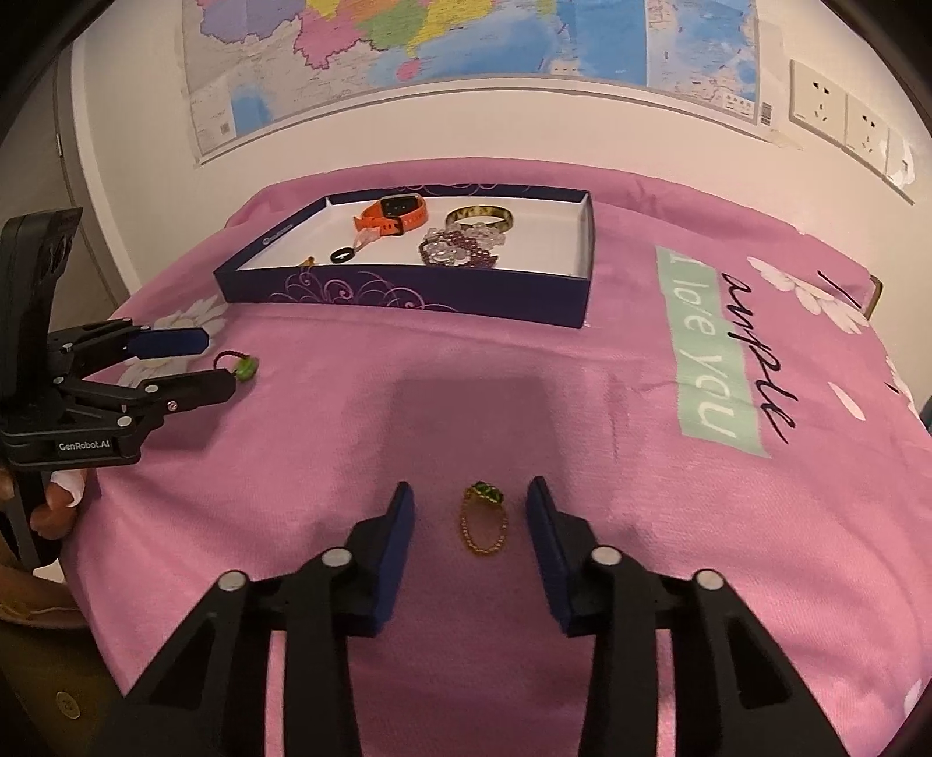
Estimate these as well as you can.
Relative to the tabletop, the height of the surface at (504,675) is 0.0 cm.
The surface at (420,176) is 2.9 cm above the tabletop.
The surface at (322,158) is 7.5 cm above the tabletop.
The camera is 11.9 cm above the tabletop.
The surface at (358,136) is 9.7 cm above the tabletop.
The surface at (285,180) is 5.3 cm above the tabletop.
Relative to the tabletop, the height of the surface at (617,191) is 2.5 cm.
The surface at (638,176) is 4.5 cm above the tabletop.
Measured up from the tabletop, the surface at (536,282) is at 2.7 cm.
